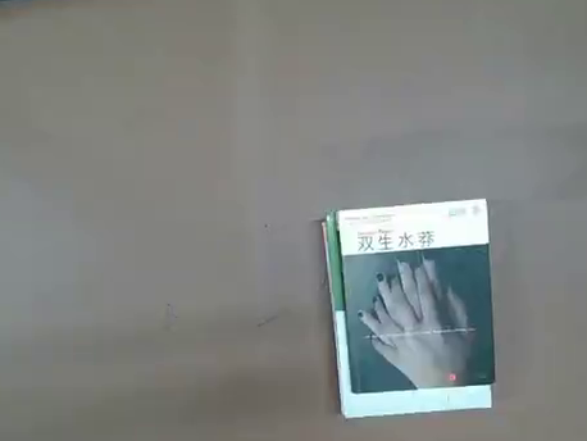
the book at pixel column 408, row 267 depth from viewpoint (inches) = 22
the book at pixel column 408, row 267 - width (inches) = 7
